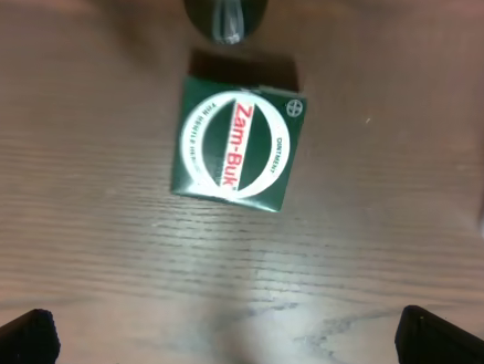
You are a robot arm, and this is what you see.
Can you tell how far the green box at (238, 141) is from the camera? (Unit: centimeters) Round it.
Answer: Looks like 18 centimeters.
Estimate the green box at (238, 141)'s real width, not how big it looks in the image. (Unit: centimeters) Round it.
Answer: 6 centimeters
